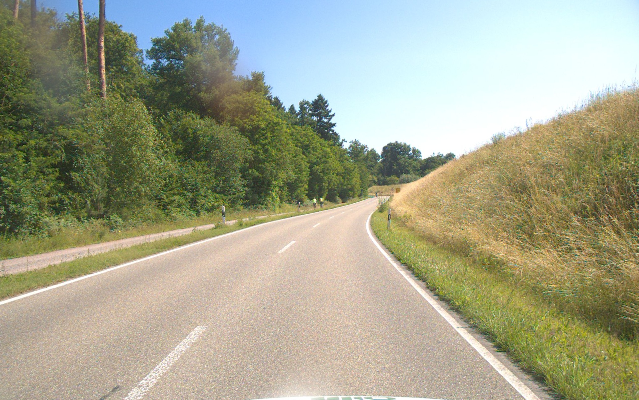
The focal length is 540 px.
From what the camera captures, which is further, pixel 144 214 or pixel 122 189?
pixel 144 214

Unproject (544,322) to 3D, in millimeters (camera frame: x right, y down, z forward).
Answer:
(2651, 1438, 6476)

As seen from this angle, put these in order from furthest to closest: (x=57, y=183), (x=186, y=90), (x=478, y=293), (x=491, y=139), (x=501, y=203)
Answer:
(x=186, y=90) → (x=491, y=139) → (x=57, y=183) → (x=501, y=203) → (x=478, y=293)

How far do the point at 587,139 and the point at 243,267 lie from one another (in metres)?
9.99

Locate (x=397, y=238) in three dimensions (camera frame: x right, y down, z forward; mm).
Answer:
(2522, 1355, 18542)

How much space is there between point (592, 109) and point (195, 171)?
108 ft

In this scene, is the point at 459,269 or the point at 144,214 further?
the point at 144,214

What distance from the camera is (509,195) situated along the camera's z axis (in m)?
16.3

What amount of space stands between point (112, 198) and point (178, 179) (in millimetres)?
11408

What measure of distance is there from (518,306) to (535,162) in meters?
12.4

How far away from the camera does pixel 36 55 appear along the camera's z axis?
22579 millimetres

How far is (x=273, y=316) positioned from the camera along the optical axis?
6855mm

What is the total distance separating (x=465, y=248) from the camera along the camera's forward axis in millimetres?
14937

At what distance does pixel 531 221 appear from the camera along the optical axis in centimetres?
1413

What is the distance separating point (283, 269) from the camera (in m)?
11.6

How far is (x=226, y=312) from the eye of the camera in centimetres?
722

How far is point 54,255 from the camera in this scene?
62.0 ft

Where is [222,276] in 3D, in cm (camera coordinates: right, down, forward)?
(-195, 145, 1022)

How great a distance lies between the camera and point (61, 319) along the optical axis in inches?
258

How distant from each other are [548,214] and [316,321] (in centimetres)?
811

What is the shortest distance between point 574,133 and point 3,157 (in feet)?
67.2

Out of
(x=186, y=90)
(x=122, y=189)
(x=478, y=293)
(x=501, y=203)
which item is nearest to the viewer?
(x=478, y=293)

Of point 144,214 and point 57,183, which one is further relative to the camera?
point 144,214
